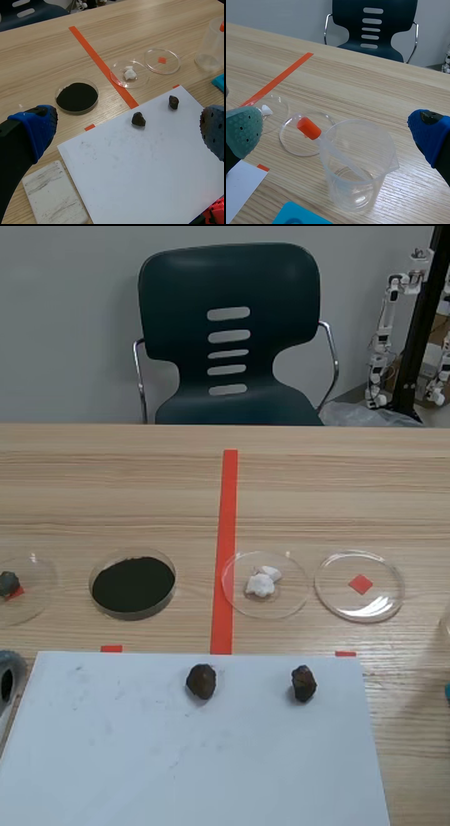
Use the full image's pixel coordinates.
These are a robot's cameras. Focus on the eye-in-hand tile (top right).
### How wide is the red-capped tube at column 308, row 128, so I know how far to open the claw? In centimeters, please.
1.3 cm

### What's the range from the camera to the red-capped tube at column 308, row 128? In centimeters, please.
16.2 cm

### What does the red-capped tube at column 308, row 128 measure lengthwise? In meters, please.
0.023 m

